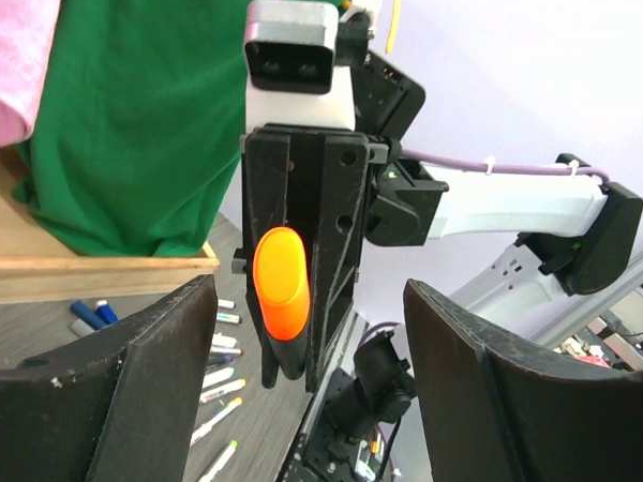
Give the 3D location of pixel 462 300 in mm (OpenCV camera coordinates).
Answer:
(162, 68, 484)

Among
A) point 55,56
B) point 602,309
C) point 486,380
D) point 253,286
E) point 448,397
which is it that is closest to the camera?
point 486,380

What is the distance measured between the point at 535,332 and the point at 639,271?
7.42 inches

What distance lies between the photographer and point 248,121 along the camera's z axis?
0.227 m

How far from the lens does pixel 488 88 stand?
0.699 meters

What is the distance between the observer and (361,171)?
0.210 m

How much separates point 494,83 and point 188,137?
0.523 metres

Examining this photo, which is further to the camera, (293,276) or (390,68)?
(390,68)

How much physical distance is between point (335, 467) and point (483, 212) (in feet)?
1.168

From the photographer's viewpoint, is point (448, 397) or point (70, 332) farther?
point (70, 332)

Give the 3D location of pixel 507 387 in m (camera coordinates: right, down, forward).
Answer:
(0.031, 0.024, 0.069)

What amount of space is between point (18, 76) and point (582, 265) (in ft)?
1.510

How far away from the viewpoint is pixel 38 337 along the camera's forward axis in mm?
389

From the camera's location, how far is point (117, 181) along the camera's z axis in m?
0.464

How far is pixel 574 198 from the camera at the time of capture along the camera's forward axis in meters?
0.382

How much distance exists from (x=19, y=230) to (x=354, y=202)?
429 mm

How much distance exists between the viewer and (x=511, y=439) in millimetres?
68

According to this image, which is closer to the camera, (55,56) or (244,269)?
(244,269)

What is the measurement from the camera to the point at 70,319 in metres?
0.426

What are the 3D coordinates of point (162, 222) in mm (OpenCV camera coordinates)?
(-192, -23, 502)

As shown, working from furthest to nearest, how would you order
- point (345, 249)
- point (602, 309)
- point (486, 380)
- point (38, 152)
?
point (602, 309)
point (38, 152)
point (345, 249)
point (486, 380)

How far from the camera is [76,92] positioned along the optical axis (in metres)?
0.435

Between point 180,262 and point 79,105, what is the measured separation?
0.687 ft
